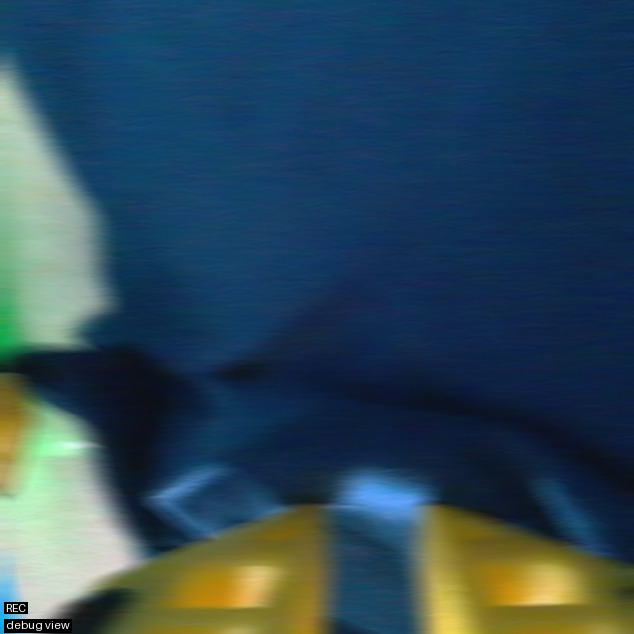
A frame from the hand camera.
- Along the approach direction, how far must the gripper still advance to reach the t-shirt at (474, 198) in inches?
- 1.3 inches
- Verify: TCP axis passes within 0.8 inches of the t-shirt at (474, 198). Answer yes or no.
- No
